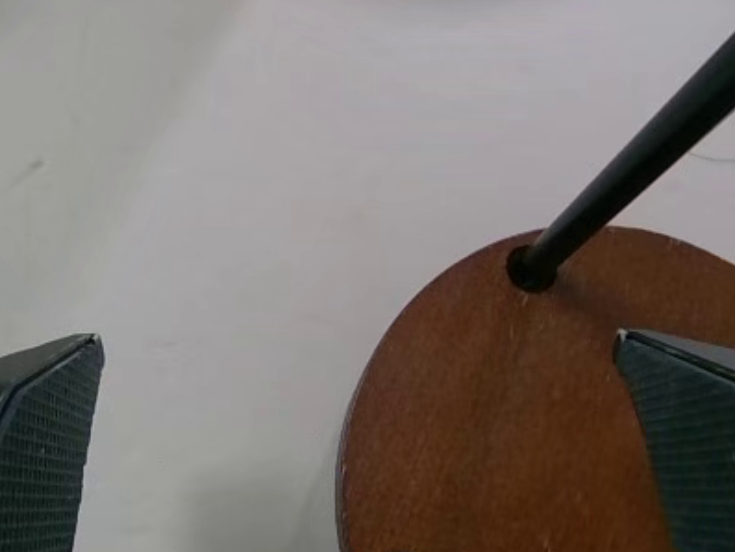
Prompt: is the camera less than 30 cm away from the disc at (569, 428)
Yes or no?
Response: Yes

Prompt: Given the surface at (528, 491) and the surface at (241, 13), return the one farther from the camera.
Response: The surface at (241, 13)

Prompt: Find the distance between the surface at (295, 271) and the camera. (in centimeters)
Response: Approximately 15.2 cm

